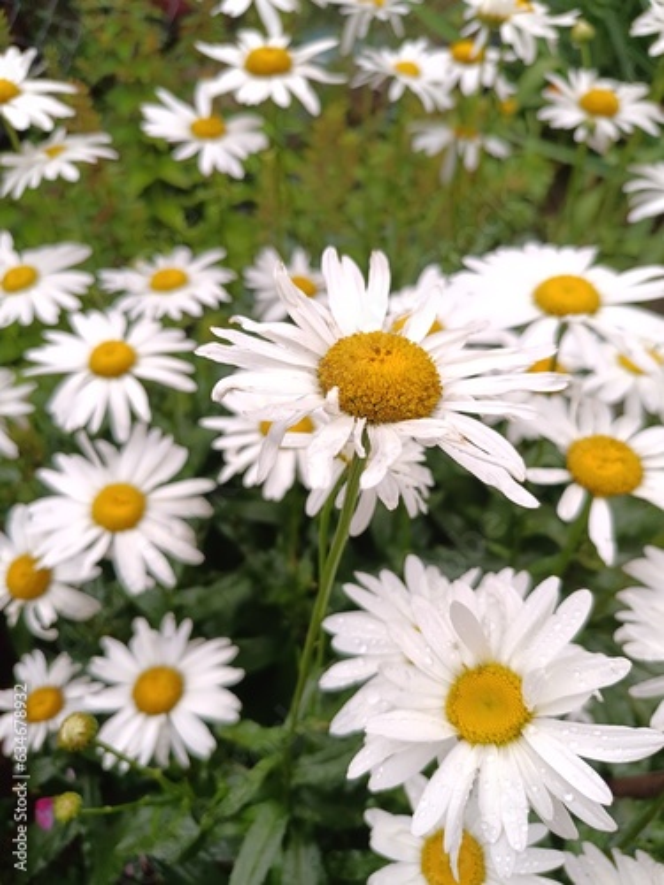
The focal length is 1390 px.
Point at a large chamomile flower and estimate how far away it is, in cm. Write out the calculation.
Location: (374, 381)
Endpoints: (215, 331), (519, 413)
Apparent span = sqrt((519 - 215)^2 + (413 - 331)^2) = 315 px
True span ≈ 6.2 cm
Depth = focal length * true span / apparent span = 1390 * 6.2 / 315 = 27.4 cm
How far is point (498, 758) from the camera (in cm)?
26.8
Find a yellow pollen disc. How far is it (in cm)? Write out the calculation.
Location: (381, 377)
Endpoints: (321, 361), (441, 393)
Apparent span = sqrt((441 - 321)^2 + (393 - 361)^2) = 124 px
True span ≈ 2.4 cm
Depth = focal length * true span / apparent span = 1390 * 2.4 / 124 = 26.9 cm
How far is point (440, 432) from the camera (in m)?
0.253
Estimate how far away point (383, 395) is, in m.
0.266
